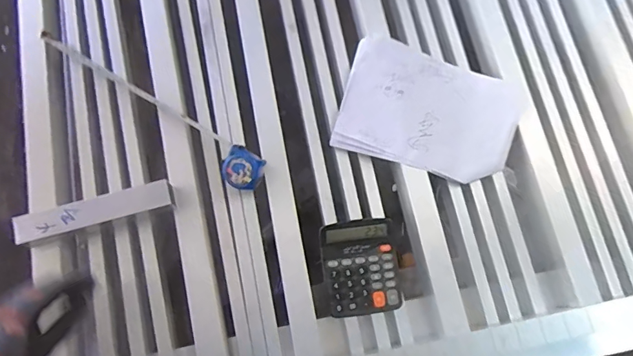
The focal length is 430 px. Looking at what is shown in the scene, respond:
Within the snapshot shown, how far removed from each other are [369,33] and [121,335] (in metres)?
0.657

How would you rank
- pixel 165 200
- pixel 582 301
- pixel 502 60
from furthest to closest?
pixel 502 60 > pixel 582 301 > pixel 165 200

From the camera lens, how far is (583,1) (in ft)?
2.823

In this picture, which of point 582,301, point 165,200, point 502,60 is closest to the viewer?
point 165,200

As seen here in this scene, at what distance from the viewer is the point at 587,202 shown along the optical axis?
0.770 meters

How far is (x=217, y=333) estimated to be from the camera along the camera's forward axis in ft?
2.263

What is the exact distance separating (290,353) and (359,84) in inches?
17.92

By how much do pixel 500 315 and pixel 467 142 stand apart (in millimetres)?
299

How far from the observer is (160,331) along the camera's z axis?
685 millimetres

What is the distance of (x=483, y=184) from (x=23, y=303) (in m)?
0.683

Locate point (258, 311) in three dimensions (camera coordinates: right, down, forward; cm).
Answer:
(-9.4, 21.5, 69.3)

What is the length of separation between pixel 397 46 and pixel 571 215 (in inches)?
16.96

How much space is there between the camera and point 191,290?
0.707 metres

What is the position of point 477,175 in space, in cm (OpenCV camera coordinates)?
(27.4, -0.4, 73.2)

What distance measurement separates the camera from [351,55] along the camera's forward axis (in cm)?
77.8

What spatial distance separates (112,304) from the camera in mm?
674

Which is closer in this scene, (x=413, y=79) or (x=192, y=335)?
(x=192, y=335)

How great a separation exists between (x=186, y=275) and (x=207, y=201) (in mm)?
125

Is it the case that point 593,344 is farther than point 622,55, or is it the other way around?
point 622,55

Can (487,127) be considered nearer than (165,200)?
No

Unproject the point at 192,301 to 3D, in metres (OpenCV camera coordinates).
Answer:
(-0.202, 0.202, 0.704)

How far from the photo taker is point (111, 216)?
0.629 meters

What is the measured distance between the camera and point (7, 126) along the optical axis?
4.527ft
